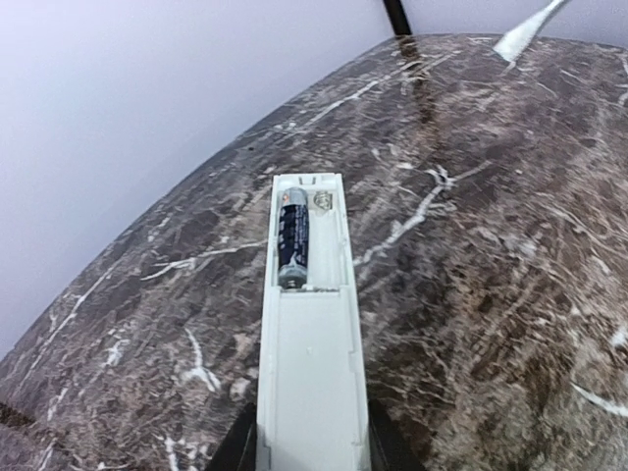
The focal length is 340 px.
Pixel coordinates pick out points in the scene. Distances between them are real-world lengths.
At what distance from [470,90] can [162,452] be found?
1.487ft

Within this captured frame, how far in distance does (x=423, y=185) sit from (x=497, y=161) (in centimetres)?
6.7

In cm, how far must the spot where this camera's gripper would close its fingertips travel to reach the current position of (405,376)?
8.8

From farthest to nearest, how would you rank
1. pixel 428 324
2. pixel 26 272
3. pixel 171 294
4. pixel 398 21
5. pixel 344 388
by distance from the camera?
pixel 398 21
pixel 26 272
pixel 171 294
pixel 428 324
pixel 344 388

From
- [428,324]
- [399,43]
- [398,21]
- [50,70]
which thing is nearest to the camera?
[428,324]

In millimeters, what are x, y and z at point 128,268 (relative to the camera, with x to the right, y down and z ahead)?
(-220, 39, 376)

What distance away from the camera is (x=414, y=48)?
505mm

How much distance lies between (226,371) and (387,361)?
109 millimetres

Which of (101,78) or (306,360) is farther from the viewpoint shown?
(101,78)

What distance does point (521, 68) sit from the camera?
32.7cm

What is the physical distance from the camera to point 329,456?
69 mm

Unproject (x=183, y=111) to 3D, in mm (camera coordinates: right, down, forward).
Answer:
(-194, -199, 487)

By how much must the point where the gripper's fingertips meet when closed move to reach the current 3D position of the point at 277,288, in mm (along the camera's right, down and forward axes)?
(-11, -38, 12)

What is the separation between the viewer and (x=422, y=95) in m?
0.37

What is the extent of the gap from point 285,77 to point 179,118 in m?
0.21

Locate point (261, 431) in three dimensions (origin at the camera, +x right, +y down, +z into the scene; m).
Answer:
(-0.011, 0.049, 0.075)

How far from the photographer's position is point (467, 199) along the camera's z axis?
0.23m

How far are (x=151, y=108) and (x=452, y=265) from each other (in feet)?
1.55

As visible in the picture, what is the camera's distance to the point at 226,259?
11.78 inches

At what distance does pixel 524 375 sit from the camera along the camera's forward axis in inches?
5.18

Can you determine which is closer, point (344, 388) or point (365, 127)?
point (344, 388)

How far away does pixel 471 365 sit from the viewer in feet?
0.49

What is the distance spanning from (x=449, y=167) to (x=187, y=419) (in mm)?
277

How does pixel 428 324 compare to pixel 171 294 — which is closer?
pixel 428 324

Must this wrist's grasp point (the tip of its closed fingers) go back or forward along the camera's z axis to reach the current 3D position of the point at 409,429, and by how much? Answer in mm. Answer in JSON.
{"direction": "forward", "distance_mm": 48}

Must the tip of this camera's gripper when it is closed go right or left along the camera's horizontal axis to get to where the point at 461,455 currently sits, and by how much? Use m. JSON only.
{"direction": "right", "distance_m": 0.069}

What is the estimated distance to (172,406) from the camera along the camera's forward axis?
0.21 metres
